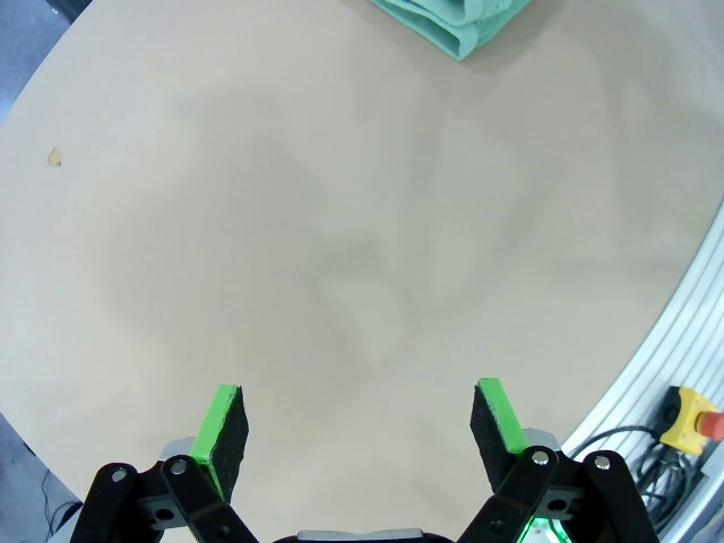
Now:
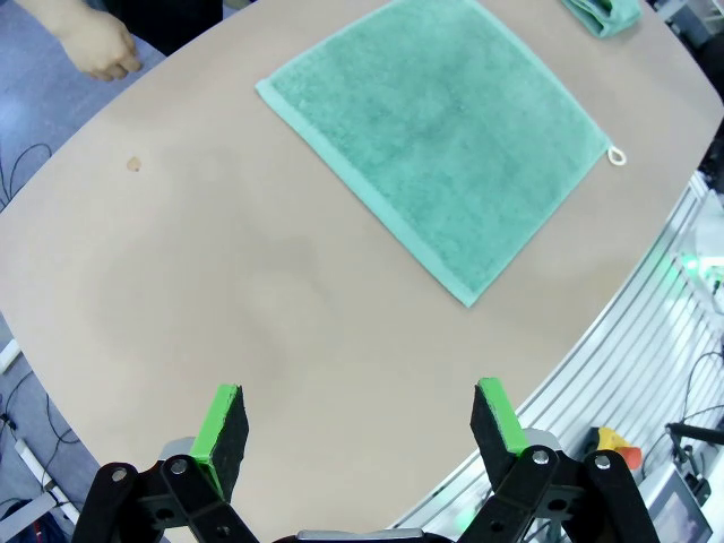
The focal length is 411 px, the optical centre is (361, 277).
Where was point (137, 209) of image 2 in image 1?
[65, 214]
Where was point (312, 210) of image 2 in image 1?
[282, 169]
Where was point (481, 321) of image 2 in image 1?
[543, 293]
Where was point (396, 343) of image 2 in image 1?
[428, 340]
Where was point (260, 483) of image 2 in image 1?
[275, 528]
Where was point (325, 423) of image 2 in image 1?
[343, 455]
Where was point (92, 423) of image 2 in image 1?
[77, 474]
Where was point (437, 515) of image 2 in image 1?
hidden
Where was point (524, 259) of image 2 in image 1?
[593, 198]
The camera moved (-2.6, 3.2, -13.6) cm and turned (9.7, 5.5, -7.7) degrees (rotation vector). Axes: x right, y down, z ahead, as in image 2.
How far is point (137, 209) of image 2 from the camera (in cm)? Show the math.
Same point in image 1: (65, 214)
Lens distortion: too large to triangulate
Estimated depth ~ 40.2 cm
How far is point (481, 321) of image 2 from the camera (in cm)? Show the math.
Same point in image 1: (543, 293)
Lens distortion: too large to triangulate
Estimated depth ~ 43.7 cm
